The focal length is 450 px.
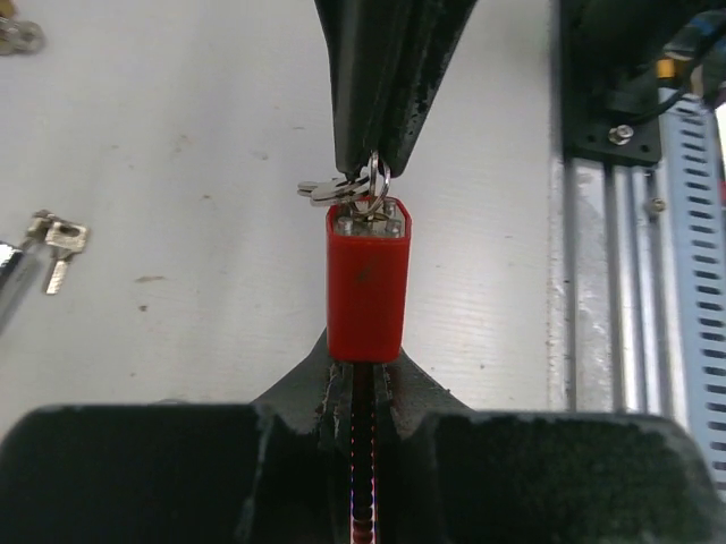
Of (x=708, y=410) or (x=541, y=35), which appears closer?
(x=708, y=410)

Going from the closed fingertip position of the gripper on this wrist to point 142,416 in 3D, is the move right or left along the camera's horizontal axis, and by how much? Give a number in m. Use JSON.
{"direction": "left", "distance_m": 0.017}

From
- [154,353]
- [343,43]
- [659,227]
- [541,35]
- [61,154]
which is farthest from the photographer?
[541,35]

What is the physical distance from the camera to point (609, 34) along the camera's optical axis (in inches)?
11.65

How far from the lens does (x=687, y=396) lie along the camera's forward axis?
26.9 centimetres

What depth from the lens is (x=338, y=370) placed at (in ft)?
0.32

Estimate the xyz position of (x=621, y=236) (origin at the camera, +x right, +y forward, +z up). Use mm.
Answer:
(171, 293, 27)

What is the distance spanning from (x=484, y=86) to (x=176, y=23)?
0.21 metres

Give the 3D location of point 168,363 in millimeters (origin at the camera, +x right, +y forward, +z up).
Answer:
(-103, 233, -46)

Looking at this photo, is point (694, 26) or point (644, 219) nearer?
point (644, 219)

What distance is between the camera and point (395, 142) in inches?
3.69

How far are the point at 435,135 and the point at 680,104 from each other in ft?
0.65

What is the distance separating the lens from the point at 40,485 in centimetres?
3.1

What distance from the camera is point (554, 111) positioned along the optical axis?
0.31m

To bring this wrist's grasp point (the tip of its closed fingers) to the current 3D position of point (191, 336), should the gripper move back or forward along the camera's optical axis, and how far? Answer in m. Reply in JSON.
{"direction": "forward", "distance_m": 0.089}

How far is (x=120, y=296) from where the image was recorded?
0.24 meters

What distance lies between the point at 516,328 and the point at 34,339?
264 mm

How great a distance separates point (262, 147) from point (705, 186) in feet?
1.01

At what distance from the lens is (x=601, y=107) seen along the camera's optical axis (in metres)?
0.31

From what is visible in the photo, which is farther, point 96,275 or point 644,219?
point 644,219

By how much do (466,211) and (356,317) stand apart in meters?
0.20

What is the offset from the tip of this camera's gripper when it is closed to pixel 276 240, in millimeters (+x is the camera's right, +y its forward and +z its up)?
(-51, 110, 39)

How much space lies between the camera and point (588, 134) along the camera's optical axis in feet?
0.99

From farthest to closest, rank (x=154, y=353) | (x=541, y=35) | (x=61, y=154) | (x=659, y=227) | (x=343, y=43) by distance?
(x=541, y=35) → (x=659, y=227) → (x=61, y=154) → (x=154, y=353) → (x=343, y=43)

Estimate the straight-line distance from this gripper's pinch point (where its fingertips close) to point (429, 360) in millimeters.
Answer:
113

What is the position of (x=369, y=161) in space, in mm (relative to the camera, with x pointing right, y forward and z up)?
(1, 99, 26)

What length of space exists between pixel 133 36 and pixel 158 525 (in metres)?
0.33
